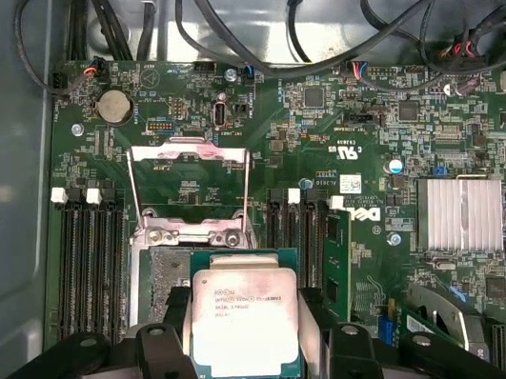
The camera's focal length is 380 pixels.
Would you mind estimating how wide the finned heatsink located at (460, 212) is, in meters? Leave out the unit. 0.047
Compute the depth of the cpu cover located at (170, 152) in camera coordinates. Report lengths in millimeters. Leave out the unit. 231
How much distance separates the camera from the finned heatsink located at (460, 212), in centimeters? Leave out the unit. 21.8
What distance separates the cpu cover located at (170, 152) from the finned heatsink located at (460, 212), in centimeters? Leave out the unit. 17.5
